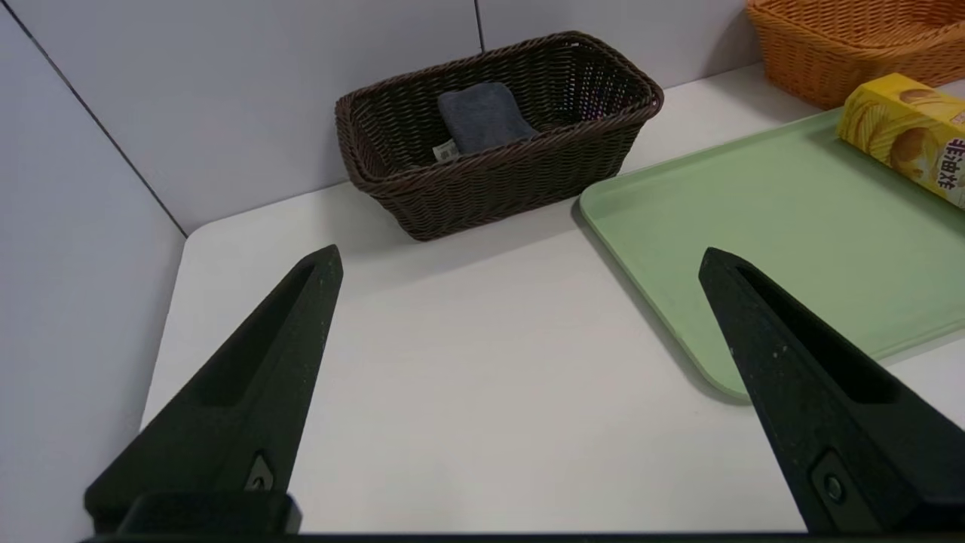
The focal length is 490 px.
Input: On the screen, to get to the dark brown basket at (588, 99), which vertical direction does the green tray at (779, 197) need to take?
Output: up
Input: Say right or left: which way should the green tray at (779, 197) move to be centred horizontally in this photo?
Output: left
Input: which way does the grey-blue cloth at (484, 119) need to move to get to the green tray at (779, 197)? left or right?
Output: right
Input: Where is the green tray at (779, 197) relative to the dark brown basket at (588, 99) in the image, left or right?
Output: right
